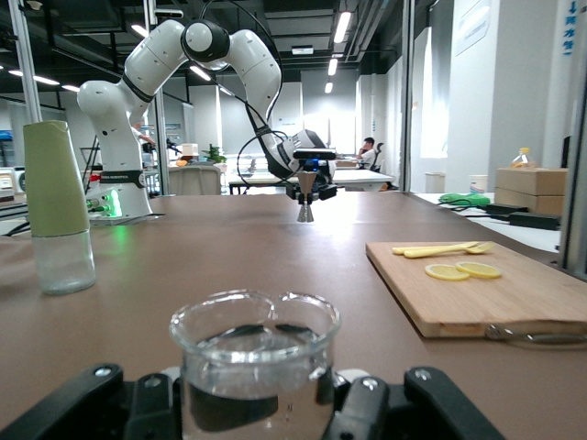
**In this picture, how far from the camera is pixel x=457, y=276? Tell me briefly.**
The depth of pixel x=457, y=276 is 18.4 in.

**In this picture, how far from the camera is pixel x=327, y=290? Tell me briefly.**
The depth of pixel x=327, y=290 is 19.1 in.

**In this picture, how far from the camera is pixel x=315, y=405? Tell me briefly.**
The depth of pixel x=315, y=405 is 4.1 in.

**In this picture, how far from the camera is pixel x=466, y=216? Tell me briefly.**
The depth of pixel x=466, y=216 is 40.4 in.

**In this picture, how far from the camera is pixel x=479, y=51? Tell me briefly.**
The depth of pixel x=479, y=51 is 116.7 in.

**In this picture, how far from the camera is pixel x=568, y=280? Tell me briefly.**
The depth of pixel x=568, y=280 is 17.9 in.

